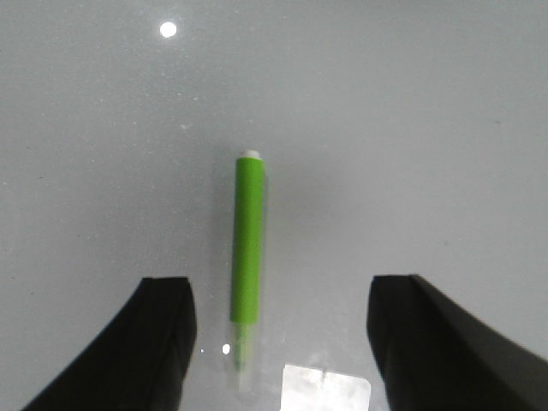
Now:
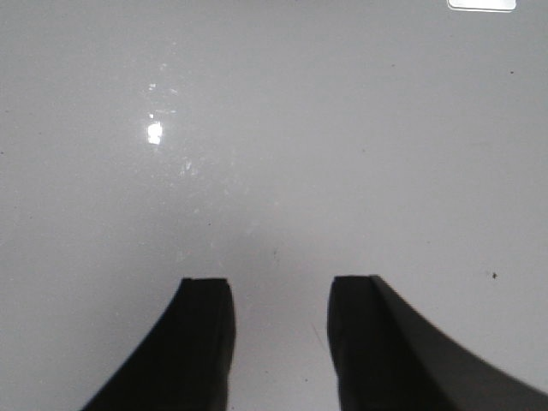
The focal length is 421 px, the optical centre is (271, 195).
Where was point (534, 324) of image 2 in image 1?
out of view
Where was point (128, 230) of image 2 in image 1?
hidden
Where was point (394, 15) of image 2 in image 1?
[517, 38]
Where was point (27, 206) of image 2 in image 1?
[25, 275]
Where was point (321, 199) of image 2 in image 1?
hidden
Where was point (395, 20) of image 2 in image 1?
[517, 47]
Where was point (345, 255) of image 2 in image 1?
hidden
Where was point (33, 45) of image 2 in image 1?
[27, 38]
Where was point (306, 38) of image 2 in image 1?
[394, 62]
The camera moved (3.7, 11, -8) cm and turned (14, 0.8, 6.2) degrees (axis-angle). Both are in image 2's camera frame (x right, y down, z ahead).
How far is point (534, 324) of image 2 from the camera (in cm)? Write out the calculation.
Same point in image 1: out of view, so can't triangulate
Depth ≈ 27.9 cm
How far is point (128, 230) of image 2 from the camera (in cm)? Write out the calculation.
Same point in image 1: hidden, so can't triangulate
Depth ≈ 29.7 cm
